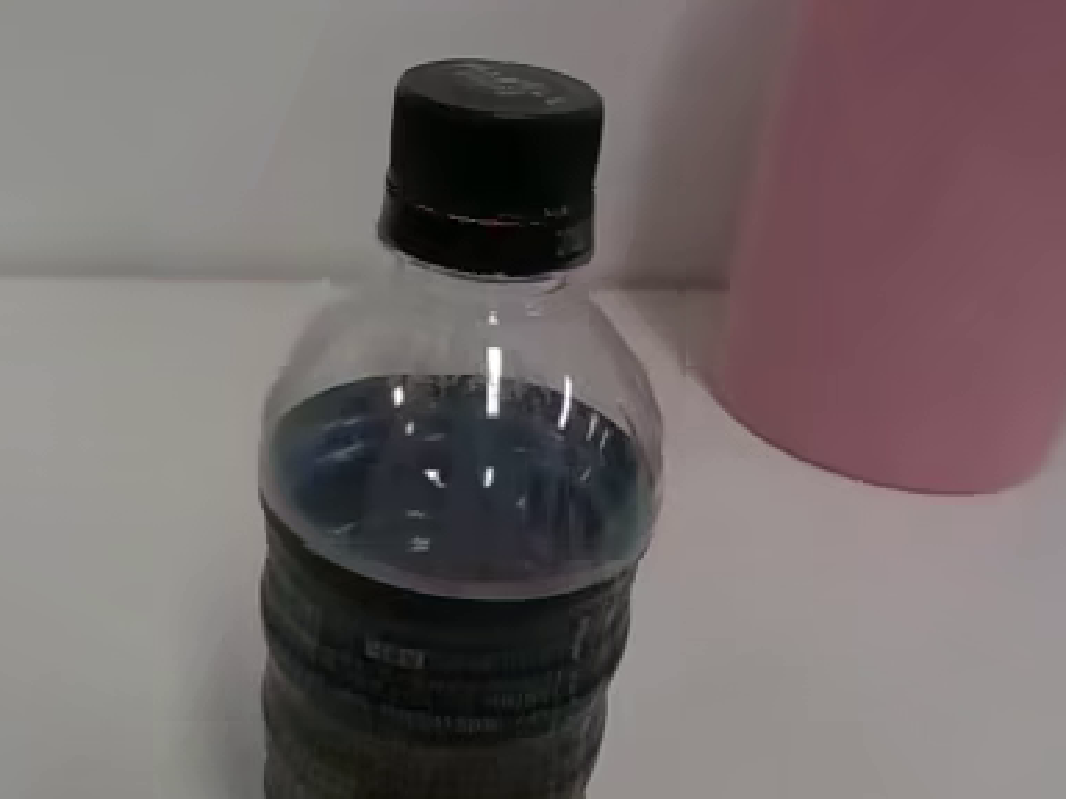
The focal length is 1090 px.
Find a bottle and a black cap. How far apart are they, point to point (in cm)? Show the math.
Bottle: pixel (462, 497), depth ≈ 15.9 cm
Black cap: pixel (503, 170), depth ≈ 14.2 cm
Gap in the image plane ≈ 4.2 cm
Depth gap = 15.9 - 14.2 = 1.7 cm
Total distance = √(gap in the image plane² + depth gap²) = √(4.2² + 1.7²) = 4.5 cm
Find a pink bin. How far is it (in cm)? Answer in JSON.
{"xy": [936, 220], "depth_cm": 37.1}
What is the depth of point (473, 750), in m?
0.182
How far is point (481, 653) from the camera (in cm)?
16.8
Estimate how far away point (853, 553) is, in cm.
39.1
